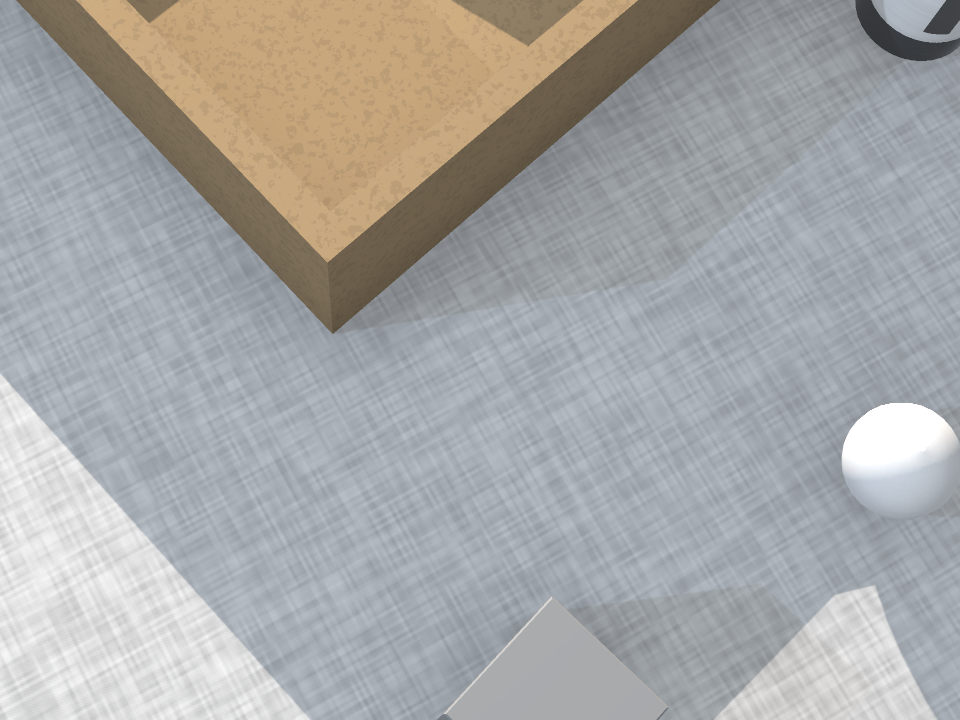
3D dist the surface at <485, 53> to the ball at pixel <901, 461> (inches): 8
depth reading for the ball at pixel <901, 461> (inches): 19
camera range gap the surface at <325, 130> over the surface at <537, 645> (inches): 4
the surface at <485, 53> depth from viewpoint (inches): 22
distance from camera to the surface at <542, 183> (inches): 22
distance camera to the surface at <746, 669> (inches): 20
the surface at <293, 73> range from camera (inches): 22
